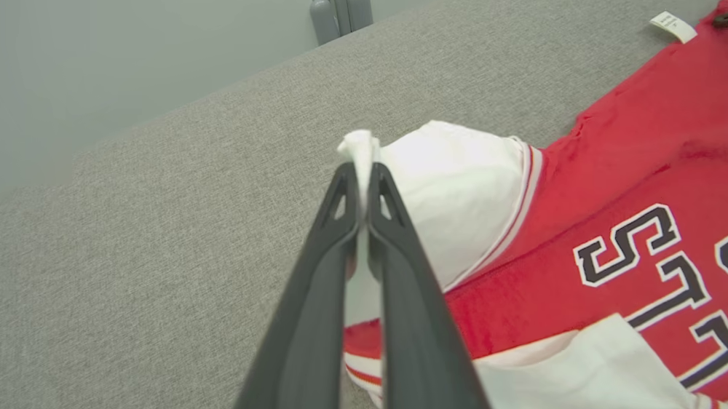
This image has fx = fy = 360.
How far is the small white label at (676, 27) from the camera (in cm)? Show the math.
True size ≈ 3.3 cm
Edge pixels: (657, 15), (692, 38)
Size in the image = √((692 − 657)² + (38 − 15)²) = 42 px
Depth = focal length × true size ÷ size in the image = 360 × 3.3 ÷ 42 = 28.3 cm
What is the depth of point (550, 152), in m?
0.23
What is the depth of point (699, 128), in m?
0.23
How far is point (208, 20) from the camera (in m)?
0.56
